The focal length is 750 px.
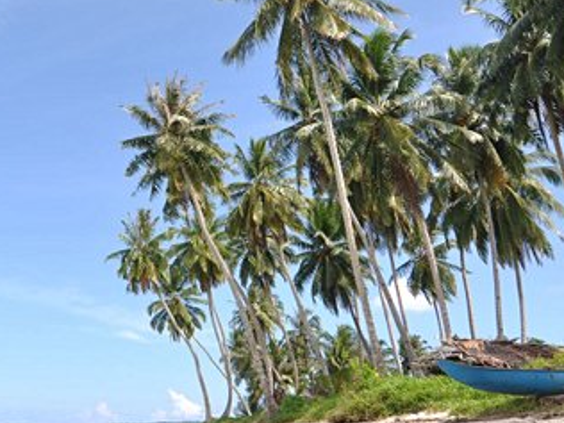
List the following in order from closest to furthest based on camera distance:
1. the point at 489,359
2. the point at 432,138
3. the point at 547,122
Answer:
the point at 489,359, the point at 547,122, the point at 432,138

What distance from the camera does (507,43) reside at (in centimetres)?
2105

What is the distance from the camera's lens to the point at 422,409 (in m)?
19.4

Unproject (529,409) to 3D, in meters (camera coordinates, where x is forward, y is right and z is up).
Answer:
(14.83, 4.20, -3.44)

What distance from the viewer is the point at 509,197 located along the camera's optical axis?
1377 inches

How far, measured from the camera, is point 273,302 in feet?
159

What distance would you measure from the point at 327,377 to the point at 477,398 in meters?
14.9

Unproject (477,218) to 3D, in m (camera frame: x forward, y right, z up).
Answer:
(35.57, 8.28, -0.17)

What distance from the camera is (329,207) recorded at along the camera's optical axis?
3879cm

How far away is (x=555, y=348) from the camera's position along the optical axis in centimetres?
1835

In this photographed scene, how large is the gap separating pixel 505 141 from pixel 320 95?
9392mm

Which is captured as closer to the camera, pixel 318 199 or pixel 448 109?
pixel 448 109

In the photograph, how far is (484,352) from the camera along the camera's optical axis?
1637cm

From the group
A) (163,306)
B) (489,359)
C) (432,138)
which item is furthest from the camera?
(163,306)

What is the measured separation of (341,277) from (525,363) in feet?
85.9

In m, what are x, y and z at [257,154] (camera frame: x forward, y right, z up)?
(36.46, -1.26, 2.79)

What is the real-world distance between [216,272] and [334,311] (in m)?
6.79

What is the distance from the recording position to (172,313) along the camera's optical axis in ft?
177

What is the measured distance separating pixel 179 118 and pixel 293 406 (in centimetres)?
1296

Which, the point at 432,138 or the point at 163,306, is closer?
the point at 432,138

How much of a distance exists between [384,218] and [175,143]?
8.90 metres

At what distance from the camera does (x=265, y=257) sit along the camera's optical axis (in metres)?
40.9
